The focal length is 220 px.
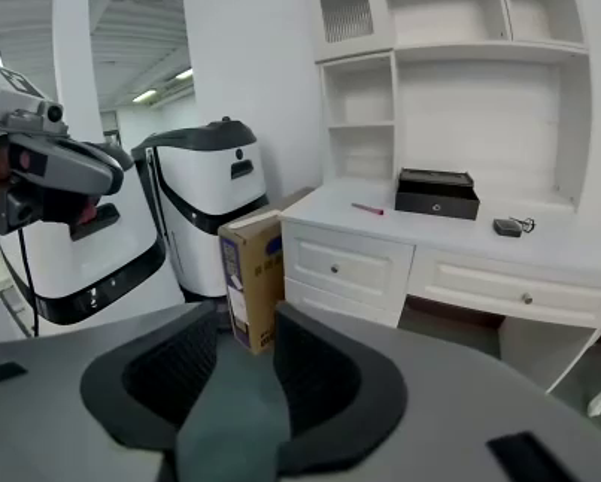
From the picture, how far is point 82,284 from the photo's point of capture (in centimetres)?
48.1

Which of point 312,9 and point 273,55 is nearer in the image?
point 312,9

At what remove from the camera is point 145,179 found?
3.022 ft

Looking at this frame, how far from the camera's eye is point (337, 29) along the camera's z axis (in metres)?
0.618

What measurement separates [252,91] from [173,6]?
1.830m

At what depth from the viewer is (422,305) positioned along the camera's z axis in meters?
0.602

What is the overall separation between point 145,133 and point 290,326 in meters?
6.493

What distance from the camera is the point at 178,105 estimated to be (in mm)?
4015

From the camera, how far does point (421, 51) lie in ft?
1.941

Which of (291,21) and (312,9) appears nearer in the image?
(312,9)

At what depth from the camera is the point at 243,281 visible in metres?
0.838

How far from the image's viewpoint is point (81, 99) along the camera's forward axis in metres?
0.722

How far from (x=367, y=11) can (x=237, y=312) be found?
1.298 meters

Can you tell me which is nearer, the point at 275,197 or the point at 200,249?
the point at 200,249

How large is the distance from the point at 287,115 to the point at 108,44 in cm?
289.1

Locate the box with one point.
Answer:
[434, 194]

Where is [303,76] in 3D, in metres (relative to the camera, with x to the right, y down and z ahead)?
(0.051, -0.830, 0.982)

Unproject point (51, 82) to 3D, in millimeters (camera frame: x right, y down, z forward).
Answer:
(-3947, -2437, 1647)
